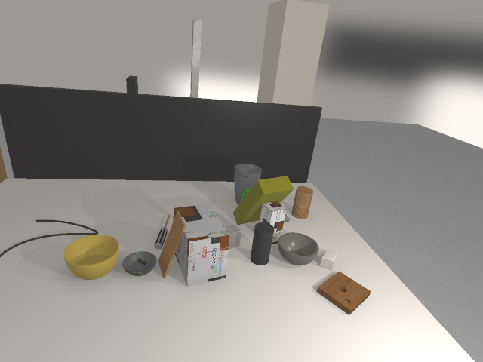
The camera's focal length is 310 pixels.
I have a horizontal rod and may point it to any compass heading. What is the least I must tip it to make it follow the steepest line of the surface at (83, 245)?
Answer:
around 79°
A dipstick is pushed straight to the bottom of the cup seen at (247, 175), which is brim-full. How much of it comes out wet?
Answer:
around 10.9 cm
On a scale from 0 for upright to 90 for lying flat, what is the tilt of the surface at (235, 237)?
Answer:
around 0°
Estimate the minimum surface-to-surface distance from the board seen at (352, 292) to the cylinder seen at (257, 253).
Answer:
around 12.7 cm
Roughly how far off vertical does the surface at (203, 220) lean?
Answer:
around 90°
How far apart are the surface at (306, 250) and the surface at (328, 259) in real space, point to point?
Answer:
around 6.3 cm
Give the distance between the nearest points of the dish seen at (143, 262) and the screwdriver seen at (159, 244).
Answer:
around 3.7 cm
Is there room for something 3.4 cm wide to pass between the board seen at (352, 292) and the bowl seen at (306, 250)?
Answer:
yes
